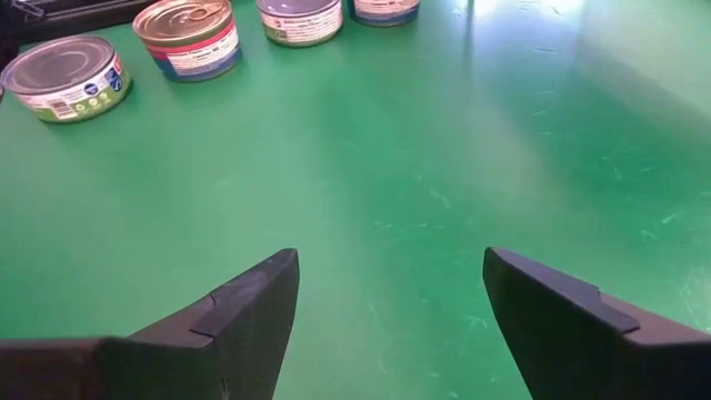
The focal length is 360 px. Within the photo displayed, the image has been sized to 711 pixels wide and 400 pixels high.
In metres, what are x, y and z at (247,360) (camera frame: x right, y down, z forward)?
(-0.023, 0.031, 0.070)

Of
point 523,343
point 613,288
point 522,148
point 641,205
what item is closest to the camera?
point 523,343

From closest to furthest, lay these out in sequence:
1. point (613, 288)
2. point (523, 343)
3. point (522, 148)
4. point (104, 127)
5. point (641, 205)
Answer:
point (523, 343)
point (613, 288)
point (641, 205)
point (522, 148)
point (104, 127)

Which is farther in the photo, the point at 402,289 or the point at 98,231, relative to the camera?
the point at 98,231

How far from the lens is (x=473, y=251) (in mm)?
212

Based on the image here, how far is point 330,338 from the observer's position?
0.608 feet

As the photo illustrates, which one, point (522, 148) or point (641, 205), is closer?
point (641, 205)

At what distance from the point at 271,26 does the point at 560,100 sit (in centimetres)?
27.3

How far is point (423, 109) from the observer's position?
0.294 metres

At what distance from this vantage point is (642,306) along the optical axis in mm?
187

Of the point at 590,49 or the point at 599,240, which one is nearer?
the point at 599,240

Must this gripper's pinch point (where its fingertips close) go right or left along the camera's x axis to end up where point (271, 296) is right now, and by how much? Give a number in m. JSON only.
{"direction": "left", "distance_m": 0.031}

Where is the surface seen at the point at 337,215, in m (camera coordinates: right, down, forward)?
(-0.016, 0.010, 0.233)

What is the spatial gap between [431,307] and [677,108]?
26.1cm

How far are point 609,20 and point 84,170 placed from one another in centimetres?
50.0

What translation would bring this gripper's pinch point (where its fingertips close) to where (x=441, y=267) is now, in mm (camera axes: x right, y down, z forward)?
(35, 20, 98)

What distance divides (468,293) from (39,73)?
1.221 feet

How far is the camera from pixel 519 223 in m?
0.222

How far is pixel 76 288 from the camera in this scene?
209 mm

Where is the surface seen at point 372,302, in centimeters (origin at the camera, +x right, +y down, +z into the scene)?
(0.5, 5.6, 19.6)

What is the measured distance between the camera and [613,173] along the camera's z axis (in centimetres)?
24.3

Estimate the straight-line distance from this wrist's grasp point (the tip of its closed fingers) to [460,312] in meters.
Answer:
0.100

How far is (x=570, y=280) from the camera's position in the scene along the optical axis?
0.265ft

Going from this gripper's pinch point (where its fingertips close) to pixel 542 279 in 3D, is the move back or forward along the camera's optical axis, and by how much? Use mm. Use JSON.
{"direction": "back", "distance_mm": 28}

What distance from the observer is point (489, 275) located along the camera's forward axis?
10.2 centimetres

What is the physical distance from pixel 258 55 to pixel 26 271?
25.6cm
